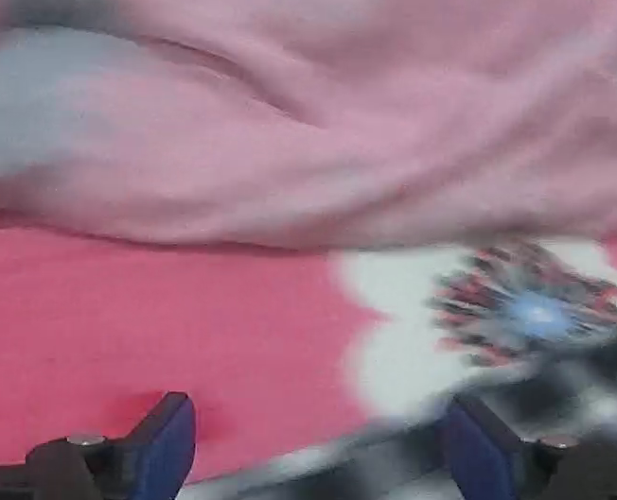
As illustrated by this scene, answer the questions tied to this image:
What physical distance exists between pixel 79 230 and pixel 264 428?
0.20 m

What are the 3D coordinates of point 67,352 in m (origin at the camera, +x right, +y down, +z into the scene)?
(-0.142, 0.060, 0.398)

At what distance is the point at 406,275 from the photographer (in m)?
0.46

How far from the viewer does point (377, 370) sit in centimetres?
39.9

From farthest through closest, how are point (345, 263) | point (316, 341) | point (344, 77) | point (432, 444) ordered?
point (344, 77) → point (345, 263) → point (316, 341) → point (432, 444)

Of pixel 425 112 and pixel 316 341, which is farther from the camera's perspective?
pixel 425 112

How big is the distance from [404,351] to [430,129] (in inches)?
6.80

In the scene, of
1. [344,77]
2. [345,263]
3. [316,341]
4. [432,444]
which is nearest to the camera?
[432,444]

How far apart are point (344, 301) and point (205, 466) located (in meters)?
0.15

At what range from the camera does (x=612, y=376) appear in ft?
1.25

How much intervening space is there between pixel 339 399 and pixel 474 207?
0.18m

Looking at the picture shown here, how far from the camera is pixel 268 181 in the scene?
0.48m

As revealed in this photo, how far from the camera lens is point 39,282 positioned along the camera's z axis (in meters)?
0.44

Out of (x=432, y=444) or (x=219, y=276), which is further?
(x=219, y=276)

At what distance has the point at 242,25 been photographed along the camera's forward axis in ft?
1.71

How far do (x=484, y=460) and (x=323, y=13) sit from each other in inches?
18.21

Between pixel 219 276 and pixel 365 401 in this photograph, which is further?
pixel 219 276

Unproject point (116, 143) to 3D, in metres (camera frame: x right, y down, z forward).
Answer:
(-0.133, -0.074, 0.477)

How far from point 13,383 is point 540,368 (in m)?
0.30

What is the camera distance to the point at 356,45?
52.7cm

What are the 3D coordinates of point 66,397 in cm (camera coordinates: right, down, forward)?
(-13.4, 8.2, 37.2)

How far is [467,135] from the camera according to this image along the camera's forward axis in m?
0.49

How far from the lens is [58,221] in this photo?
1.548 ft
